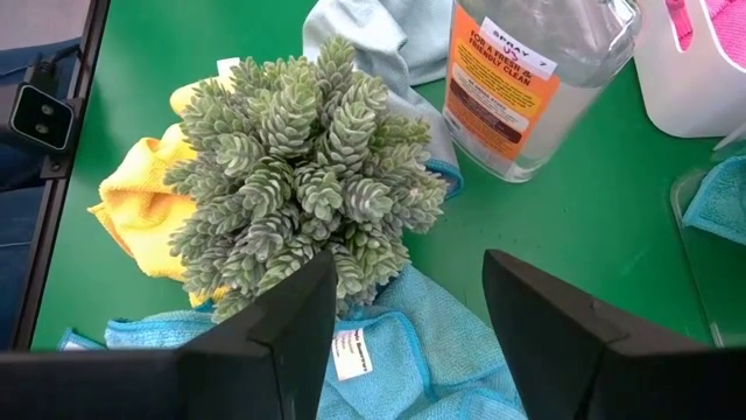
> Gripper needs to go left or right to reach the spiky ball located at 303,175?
Left, that's it.
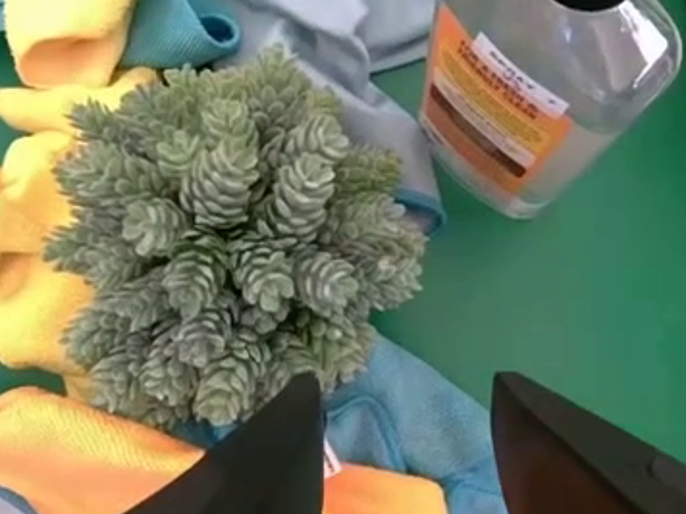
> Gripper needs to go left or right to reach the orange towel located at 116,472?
Left, that's it.
